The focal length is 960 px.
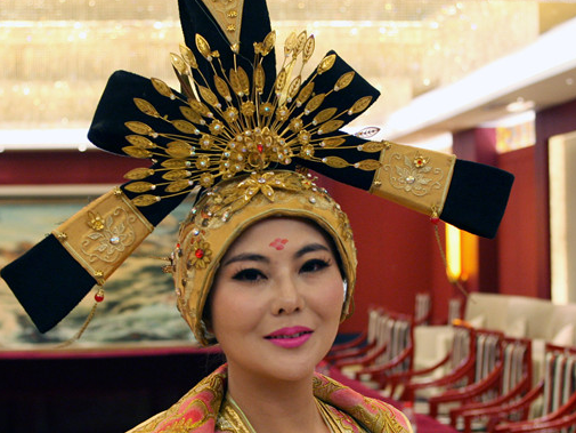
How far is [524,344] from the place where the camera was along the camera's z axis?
5857mm

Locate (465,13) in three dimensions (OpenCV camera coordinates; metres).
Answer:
(1.09, -1.24, 5.97)

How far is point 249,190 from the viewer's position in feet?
4.24

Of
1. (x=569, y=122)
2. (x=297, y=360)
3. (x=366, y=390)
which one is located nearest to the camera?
(x=297, y=360)

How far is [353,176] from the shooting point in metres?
1.37

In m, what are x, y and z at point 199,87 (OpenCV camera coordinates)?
(-0.12, -0.18, 1.32)

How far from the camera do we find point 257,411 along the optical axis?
4.43 ft

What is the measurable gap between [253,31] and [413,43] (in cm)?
568

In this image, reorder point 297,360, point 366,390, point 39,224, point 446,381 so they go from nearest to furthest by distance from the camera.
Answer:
point 297,360, point 366,390, point 446,381, point 39,224

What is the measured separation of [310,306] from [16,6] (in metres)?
3.97

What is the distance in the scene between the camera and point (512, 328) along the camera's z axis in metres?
9.63

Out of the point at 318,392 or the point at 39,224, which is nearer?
the point at 318,392

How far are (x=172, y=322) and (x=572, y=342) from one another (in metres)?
5.38

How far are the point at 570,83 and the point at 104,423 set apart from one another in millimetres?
4898

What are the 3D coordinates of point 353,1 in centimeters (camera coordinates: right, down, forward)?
(35, -115, 520)

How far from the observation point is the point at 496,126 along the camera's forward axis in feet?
37.4

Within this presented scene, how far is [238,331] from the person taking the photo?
4.18 feet

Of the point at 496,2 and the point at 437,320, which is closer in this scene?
the point at 496,2

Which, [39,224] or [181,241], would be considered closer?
[181,241]

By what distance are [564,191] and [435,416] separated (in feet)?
13.2

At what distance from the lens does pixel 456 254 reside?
39.5 feet

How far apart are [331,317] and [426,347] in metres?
9.30

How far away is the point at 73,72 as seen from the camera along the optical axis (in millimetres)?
6615
